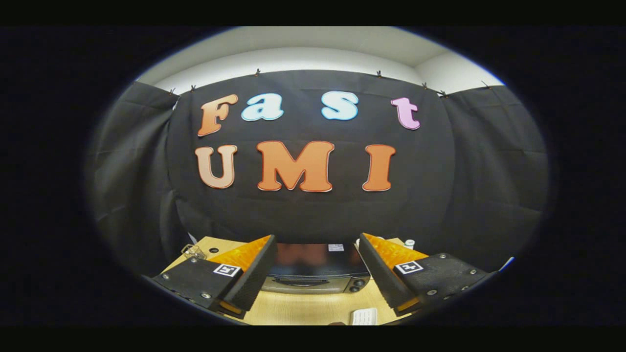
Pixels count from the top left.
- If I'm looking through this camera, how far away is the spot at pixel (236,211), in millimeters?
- Looks like 889 millimeters.
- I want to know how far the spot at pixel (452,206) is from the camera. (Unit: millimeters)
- It's roughly 874 millimeters from the lens.
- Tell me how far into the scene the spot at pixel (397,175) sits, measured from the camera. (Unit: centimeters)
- Roughly 84.4 centimeters.
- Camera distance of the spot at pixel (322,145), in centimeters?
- Estimated at 80.8 centimeters.
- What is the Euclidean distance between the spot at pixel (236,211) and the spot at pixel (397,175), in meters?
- Estimated: 1.001 meters.
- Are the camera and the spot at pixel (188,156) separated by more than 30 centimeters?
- Yep
